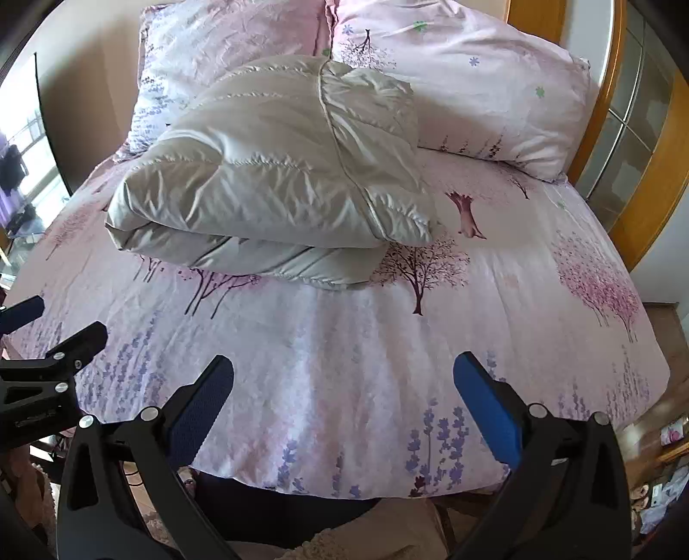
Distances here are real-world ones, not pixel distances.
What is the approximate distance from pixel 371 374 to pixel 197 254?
0.171 meters

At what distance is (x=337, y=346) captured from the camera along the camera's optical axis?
202mm

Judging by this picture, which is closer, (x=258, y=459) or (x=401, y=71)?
(x=258, y=459)

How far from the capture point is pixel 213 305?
0.711 feet

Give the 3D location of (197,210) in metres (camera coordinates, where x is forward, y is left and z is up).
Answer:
(0.152, 0.097, 0.047)

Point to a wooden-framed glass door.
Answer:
[637,142]

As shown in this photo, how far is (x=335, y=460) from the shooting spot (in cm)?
14.9

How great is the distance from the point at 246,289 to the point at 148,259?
14.0 cm

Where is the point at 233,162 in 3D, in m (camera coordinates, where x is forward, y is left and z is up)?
(0.153, 0.074, 0.080)

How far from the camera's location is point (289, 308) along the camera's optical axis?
8.70 inches

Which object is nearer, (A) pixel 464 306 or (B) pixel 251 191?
(B) pixel 251 191

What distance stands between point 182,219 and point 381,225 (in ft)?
0.464

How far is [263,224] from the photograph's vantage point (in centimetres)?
16.8

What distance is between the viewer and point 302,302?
225 millimetres

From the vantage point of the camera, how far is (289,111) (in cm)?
17.9

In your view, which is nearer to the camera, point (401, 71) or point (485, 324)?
point (485, 324)

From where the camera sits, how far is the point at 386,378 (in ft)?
0.618

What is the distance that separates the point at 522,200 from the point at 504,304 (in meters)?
0.264
